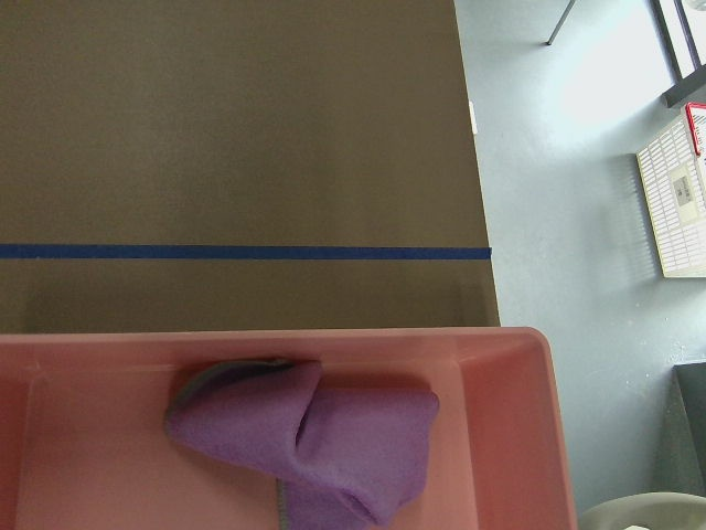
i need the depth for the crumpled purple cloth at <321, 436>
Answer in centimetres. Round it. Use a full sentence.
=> From the look of it, the crumpled purple cloth at <321, 436> is 32cm from the camera.
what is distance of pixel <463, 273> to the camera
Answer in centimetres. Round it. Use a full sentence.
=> From the viewpoint of this photo, pixel <463, 273> is 43cm away.
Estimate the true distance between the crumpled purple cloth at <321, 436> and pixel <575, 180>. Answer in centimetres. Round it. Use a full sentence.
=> In the real scene, the crumpled purple cloth at <321, 436> and pixel <575, 180> are separated by 156cm, point to point.
